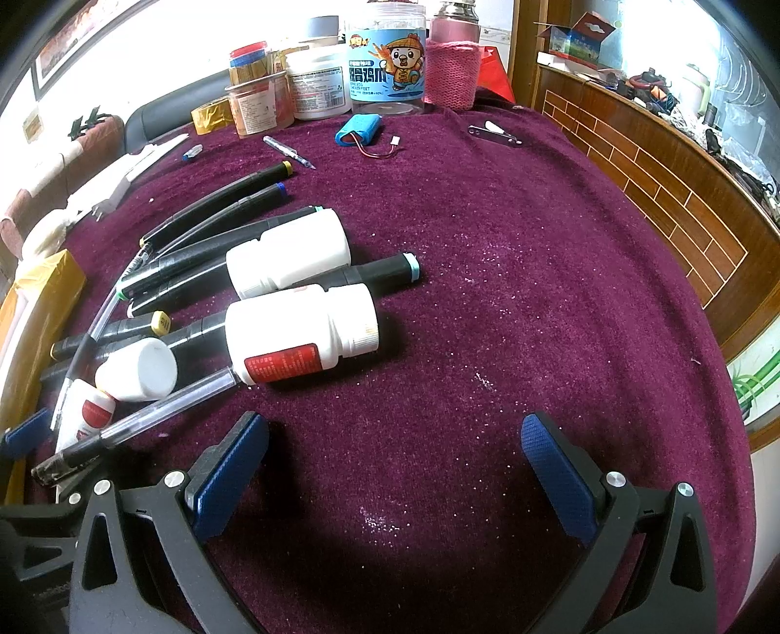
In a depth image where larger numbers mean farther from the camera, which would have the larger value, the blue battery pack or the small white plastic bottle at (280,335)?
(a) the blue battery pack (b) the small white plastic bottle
(a) the blue battery pack
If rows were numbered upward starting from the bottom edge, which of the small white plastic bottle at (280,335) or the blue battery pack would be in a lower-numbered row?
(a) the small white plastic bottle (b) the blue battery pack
(a) the small white plastic bottle
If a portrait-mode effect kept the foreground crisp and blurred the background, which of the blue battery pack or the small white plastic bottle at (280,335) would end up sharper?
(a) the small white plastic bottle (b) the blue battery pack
(a) the small white plastic bottle
